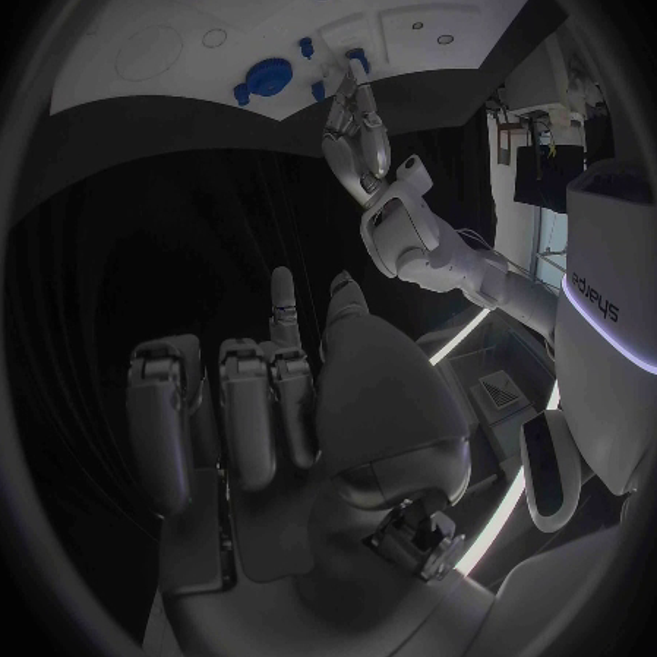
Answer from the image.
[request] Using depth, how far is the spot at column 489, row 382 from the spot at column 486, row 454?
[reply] 80.4 cm
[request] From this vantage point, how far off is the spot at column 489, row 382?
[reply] 220.4 cm
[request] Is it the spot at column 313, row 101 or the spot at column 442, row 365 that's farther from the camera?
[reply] The spot at column 442, row 365
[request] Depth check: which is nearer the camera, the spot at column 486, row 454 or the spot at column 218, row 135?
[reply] The spot at column 218, row 135
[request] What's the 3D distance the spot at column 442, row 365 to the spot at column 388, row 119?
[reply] 259.9 cm
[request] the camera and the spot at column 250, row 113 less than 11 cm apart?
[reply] No
